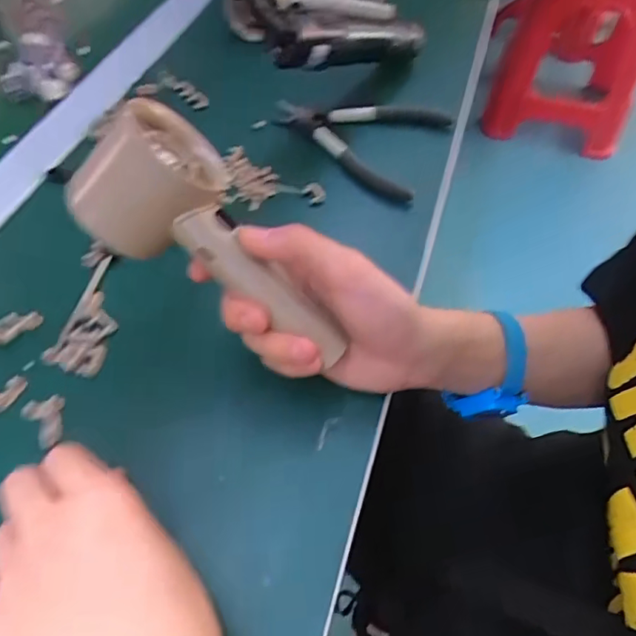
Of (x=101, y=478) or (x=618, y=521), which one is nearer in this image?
(x=101, y=478)

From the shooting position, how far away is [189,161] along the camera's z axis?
273 millimetres

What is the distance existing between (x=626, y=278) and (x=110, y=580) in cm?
39.2

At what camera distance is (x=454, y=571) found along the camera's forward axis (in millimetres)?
466

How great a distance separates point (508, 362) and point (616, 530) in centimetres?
10.4

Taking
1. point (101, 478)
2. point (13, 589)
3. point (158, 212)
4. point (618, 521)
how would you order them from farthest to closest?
point (618, 521)
point (158, 212)
point (101, 478)
point (13, 589)

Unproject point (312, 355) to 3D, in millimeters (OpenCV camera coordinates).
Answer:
(-3, 19, 272)

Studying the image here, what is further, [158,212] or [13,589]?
[158,212]

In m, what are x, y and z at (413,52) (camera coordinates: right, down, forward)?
(0.092, -0.257, 0.519)

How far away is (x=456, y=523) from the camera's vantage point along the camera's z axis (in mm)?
479

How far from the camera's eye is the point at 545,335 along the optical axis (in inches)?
14.14

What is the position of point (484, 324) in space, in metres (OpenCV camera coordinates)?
(0.100, 0.004, 0.323)

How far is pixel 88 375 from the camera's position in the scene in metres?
0.32

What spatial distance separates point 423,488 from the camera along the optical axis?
48.0 cm

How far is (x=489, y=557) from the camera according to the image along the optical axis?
1.538 feet

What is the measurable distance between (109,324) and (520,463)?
0.37m

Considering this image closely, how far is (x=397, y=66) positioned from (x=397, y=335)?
1.136ft

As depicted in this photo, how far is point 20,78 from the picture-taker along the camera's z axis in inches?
18.83

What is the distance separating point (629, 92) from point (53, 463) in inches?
62.28

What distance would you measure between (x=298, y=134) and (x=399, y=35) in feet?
0.47

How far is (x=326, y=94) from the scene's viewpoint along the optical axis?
1.648 ft

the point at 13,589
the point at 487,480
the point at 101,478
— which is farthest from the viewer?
the point at 487,480

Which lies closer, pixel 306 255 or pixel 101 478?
pixel 101 478
